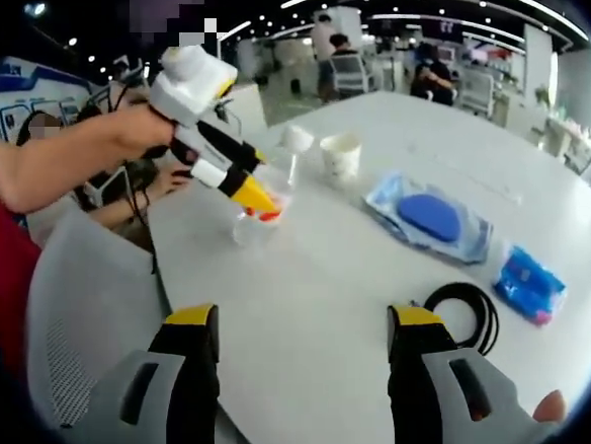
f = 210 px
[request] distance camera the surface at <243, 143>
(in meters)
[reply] About 0.247 m from the camera.
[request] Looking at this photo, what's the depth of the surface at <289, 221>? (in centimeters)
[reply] Close to 34.2 cm.
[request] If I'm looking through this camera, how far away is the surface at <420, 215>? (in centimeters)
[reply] That's 28.5 cm.
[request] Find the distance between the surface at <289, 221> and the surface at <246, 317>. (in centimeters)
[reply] About 16.5 cm.
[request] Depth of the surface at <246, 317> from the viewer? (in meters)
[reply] About 0.236 m.
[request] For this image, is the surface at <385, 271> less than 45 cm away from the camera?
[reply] Yep.
